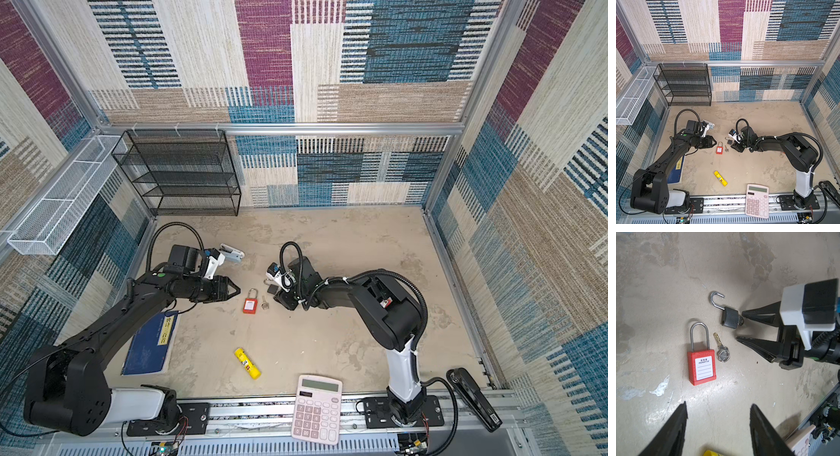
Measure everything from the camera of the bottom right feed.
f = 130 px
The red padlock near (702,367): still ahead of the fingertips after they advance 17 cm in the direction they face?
no

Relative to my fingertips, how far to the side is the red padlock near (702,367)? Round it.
left 2 cm

